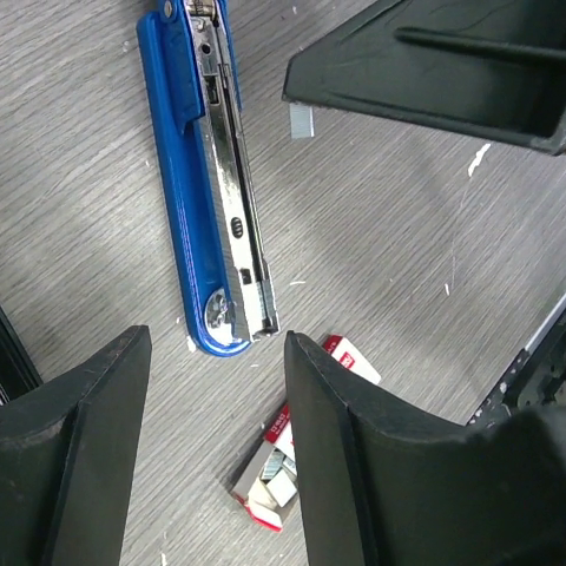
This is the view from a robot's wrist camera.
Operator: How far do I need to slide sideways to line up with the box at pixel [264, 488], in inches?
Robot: Approximately 0.9 inches to the right.
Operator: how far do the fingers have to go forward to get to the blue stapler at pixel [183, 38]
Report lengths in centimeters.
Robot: Close to 10.3 centimeters.
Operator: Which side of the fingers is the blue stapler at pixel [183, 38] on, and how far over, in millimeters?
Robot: It's 13 millimeters to the left.
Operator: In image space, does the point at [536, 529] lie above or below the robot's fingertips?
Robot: The point at [536, 529] appears below the robot's fingertips in the photo.
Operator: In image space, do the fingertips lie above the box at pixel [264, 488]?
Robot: Yes.
